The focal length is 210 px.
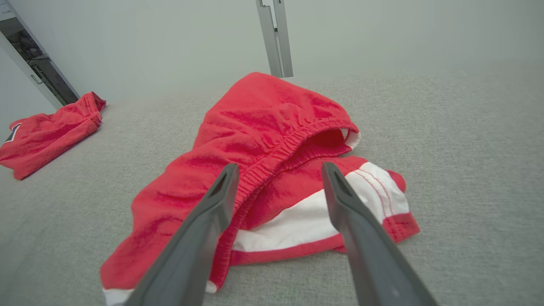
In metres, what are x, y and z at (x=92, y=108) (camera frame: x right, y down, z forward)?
(-0.394, -0.097, 0.451)

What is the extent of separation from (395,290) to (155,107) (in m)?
0.457

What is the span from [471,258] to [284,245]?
0.394ft

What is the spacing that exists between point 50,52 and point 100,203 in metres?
1.082

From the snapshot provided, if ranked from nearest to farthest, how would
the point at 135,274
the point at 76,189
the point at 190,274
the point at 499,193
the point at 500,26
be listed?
the point at 190,274
the point at 135,274
the point at 499,193
the point at 76,189
the point at 500,26

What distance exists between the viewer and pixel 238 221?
14.8cm

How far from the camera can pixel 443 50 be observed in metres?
0.560

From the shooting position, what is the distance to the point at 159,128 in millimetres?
333

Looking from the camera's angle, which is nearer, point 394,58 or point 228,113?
point 228,113

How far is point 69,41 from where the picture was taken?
2.608 ft

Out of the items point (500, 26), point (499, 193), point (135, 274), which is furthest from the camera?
point (500, 26)

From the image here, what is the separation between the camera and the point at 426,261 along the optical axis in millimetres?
133

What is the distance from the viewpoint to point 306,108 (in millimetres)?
211

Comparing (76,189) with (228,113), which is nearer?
(228,113)

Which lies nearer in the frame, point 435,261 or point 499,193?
point 435,261

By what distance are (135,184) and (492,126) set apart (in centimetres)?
38.7

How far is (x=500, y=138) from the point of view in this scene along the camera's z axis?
189 mm

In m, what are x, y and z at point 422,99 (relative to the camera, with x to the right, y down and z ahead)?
(0.187, -0.066, 0.258)

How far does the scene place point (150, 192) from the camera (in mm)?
161

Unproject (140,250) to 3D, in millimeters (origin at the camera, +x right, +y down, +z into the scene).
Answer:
(-87, 65, 137)

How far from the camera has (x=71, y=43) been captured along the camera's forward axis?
80.2cm

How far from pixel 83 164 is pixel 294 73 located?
0.601m

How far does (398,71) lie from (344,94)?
12.0 cm
